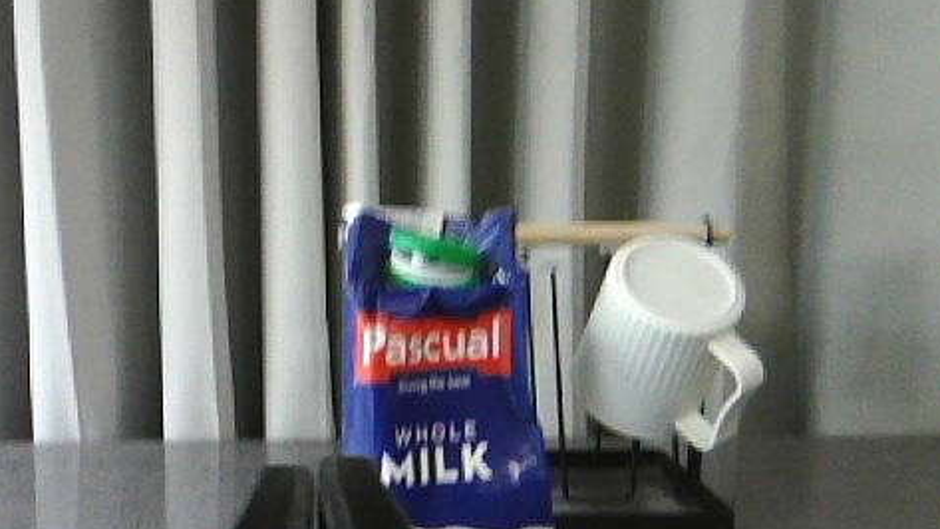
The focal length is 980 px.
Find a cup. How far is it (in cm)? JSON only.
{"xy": [656, 345], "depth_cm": 54.0}
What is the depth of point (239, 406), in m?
0.802
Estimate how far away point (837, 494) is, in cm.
65.3
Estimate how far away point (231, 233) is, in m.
0.790
